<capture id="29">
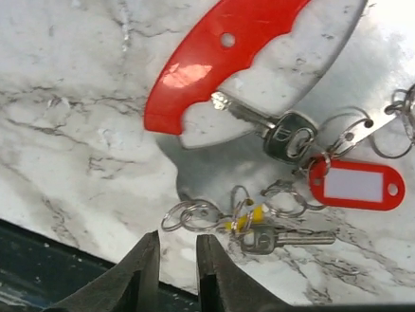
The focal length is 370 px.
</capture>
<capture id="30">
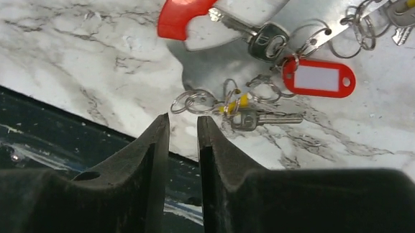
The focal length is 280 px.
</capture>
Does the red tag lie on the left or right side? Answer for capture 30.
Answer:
right
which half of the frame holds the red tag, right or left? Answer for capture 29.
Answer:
right
